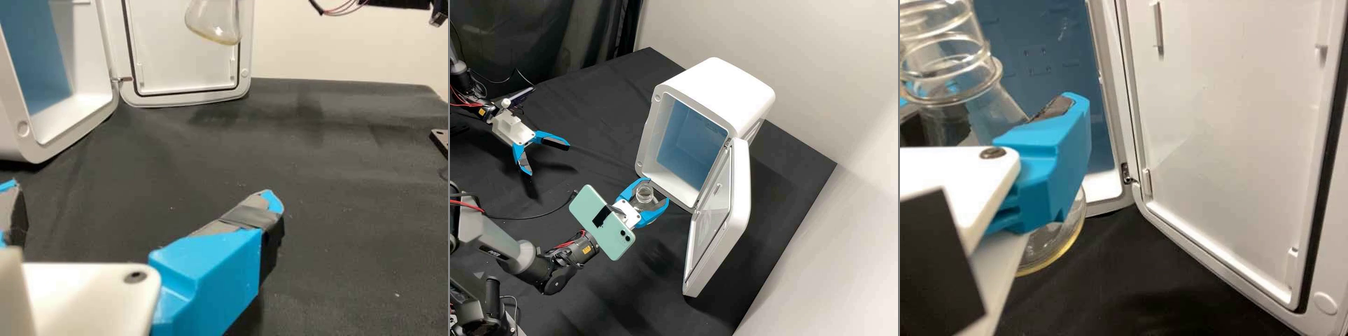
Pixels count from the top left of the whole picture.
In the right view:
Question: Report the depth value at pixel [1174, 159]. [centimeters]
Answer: It's 31.5 cm away.

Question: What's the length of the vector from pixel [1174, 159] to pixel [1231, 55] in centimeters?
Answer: 12.5 cm

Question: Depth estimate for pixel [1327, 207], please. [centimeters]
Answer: Roughly 18.8 cm from the viewpoint.

